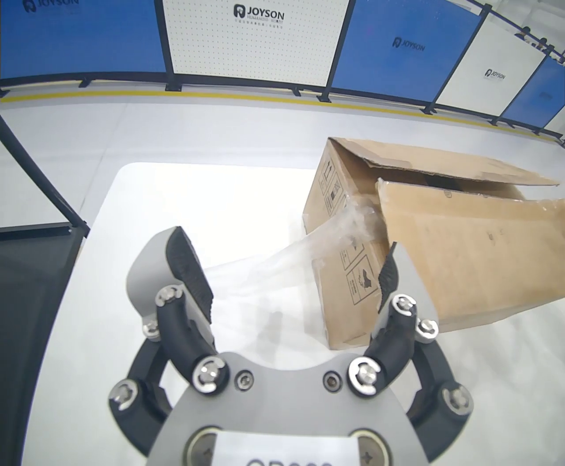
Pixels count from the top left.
Which is farther away in this picture, the point at (371, 43) or the point at (334, 7)? Tell me briefly.
Answer: The farther one is the point at (371, 43).
Distance of the point at (263, 66) from the lens (feet)? Tell me briefly.
Answer: Roughly 6.1 feet.
The point at (311, 30) is how far from the camera (feet)? Tell me briefly.
Answer: It's roughly 5.6 feet from the lens.
Need depth of the point at (75, 172) from the camera. Give it in feet. Tell me briefly.
Answer: It's roughly 3.8 feet from the lens.
From the camera, how far is the point at (460, 176) (feet)? Tell me briefly.
Answer: It's about 0.7 feet away.
